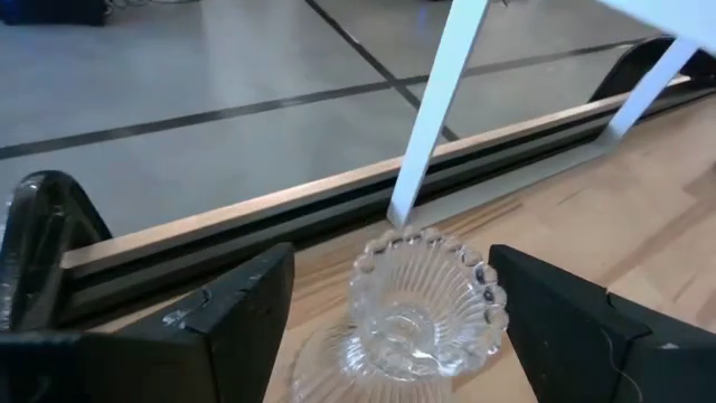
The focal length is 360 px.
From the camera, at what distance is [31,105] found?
144.9 centimetres

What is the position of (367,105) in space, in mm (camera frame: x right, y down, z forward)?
(34, -494, 1810)

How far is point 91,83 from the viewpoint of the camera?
161.0 cm

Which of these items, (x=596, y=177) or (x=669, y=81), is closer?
(x=669, y=81)

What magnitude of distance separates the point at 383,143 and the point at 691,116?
1.24 m

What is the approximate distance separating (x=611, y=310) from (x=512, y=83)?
2.28 metres

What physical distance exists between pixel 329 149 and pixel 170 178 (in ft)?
2.02

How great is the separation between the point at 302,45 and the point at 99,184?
139.0cm

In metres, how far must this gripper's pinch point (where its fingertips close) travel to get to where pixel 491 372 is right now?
0.10

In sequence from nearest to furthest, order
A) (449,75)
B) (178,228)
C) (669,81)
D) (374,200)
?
1. (449,75)
2. (178,228)
3. (374,200)
4. (669,81)

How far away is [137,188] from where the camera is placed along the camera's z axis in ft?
4.07

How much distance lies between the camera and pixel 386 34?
2.42m

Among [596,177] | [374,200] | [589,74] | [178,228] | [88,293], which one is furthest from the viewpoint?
[589,74]

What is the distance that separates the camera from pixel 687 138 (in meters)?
0.38

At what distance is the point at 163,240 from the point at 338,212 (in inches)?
3.55

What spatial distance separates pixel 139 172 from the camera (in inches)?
50.82

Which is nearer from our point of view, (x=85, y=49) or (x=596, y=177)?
(x=596, y=177)

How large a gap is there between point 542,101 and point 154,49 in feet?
6.83

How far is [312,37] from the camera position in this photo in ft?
7.38

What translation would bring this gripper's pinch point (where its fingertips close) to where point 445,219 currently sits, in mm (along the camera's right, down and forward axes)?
(46, -9, 130)

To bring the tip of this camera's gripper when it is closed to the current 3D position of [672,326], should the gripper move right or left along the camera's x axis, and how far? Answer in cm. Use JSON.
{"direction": "right", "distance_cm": 4.2}

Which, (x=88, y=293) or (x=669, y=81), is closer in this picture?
(x=88, y=293)

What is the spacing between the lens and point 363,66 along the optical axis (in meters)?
2.09

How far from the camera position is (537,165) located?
295 millimetres

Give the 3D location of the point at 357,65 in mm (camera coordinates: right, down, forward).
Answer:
(-19, -803, 2089)

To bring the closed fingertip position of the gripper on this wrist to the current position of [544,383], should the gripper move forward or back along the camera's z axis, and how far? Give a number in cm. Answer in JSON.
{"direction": "back", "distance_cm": 3.0}

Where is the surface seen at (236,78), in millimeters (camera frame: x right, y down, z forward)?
(-621, -630, 1809)
